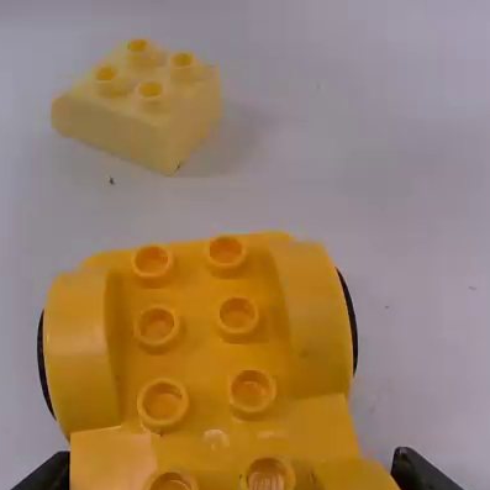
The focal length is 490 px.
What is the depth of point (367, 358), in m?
0.117
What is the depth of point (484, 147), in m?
0.155
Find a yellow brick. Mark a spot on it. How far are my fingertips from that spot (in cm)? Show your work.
Where the fingertips would meet: at (234, 479), depth ≈ 9.5 cm
Yellow brick: at (136, 109), depth ≈ 14.4 cm
Forward = object depth − fingertip depth = 14.4 − 9.5 = 4.9 cm
Right of the fingertips ≈ -2.9 cm
Down from the fingertips ≈ -9.2 cm
Total distance = √(forward² + right² + down²) = √(4.9² + (-2.9)² + (-9.2)²) = 10.8 cm
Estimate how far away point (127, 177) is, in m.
0.154
